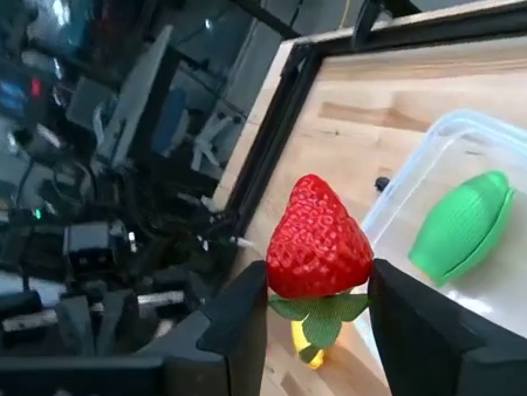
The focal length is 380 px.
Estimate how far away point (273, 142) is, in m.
0.602
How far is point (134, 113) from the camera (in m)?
1.002
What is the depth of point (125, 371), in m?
0.035
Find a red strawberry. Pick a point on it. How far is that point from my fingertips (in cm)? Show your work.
Where the fingertips would meet: pixel (324, 275), depth: about 10.9 cm
Red strawberry: pixel (320, 253), depth: about 9.9 cm
Forward = object depth - fingertip depth = 9.9 - 10.9 = -1.0 cm
Right of the fingertips: about -0.2 cm
Down from the fingertips: about -0.7 cm
Straight-line distance = sqrt(forward^2 + right^2 + down^2) = sqrt((-1.0)^2 + (-0.2)^2 + (-0.7)^2) = 1.2 cm
